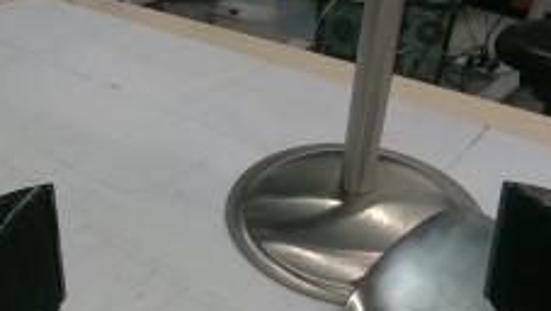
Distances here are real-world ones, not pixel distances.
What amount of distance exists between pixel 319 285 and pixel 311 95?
0.220 meters

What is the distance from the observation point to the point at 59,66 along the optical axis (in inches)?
19.14

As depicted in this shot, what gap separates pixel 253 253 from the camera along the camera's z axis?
0.275 m

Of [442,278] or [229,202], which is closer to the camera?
[442,278]

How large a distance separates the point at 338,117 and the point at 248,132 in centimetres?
7.2

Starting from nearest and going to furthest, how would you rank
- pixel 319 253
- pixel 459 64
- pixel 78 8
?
pixel 319 253
pixel 78 8
pixel 459 64

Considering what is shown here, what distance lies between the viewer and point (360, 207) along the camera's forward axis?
0.988ft

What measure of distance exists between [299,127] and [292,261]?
14.9 cm

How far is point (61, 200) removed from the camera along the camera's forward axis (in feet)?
1.020

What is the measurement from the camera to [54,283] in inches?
3.61

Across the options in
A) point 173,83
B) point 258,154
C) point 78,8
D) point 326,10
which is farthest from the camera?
point 326,10

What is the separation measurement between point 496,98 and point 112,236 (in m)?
1.696

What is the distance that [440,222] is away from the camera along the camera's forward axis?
0.281 m

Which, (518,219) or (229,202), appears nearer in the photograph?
(518,219)

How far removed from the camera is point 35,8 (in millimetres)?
641

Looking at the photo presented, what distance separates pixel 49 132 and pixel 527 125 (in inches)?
14.05

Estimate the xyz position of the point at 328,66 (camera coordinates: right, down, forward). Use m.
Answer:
(0.047, -0.081, 0.499)

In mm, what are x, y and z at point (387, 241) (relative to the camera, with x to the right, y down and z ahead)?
(57, 45, 280)

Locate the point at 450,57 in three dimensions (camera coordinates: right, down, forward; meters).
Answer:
(0.669, -0.378, 2.156)

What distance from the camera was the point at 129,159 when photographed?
1.156ft

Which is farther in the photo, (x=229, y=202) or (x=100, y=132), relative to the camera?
(x=100, y=132)

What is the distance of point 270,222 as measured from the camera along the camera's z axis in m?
0.293

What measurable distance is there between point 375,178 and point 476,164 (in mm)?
79
